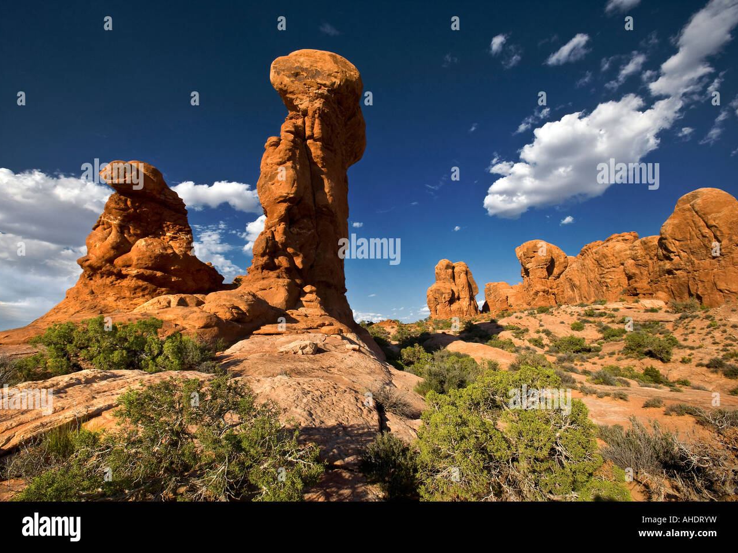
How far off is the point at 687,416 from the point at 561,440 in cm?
905

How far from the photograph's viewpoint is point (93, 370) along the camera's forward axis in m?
6.18

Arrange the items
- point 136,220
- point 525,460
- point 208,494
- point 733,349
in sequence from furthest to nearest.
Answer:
point 733,349, point 136,220, point 525,460, point 208,494

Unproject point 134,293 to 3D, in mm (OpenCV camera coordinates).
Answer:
(-10875, 798, 12842)

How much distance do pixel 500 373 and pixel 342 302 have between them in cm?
1691

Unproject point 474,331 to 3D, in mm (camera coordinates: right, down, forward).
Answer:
(13289, 6946, 34635)

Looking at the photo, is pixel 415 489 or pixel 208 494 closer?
pixel 208 494

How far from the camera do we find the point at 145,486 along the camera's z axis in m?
2.82

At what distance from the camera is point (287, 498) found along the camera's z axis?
2.80m

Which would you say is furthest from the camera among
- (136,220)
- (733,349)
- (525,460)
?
(733,349)

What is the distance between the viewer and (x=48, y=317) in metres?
11.4

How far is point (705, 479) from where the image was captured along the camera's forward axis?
446 cm

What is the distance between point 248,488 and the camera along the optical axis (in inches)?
124

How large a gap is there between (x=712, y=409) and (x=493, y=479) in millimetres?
10925

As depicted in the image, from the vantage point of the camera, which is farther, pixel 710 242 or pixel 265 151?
pixel 710 242

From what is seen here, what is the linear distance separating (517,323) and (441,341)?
12209 mm

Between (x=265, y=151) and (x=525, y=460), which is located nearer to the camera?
(x=525, y=460)

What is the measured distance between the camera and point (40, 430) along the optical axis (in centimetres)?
378

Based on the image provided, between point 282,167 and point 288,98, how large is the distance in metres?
6.61

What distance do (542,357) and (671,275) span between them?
19690 mm

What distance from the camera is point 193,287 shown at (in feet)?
47.6

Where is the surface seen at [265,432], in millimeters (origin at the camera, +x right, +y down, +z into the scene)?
(-1180, 1786, 3151)

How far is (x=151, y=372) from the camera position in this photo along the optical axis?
7206mm
